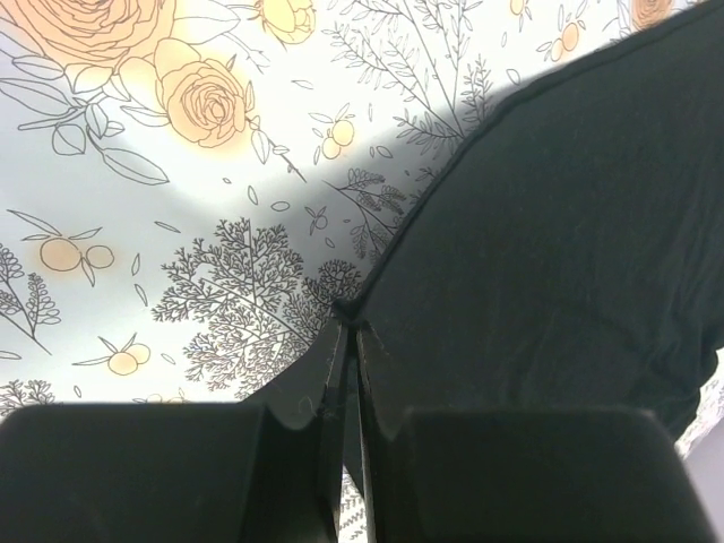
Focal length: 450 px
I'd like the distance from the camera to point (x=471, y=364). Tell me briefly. 10.8 inches, roughly.
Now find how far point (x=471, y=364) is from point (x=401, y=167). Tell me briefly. Straight line: 5.6 inches.
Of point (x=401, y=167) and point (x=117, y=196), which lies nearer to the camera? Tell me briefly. Point (x=117, y=196) is closest.
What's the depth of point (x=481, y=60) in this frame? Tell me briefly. About 7.5 inches from the camera.
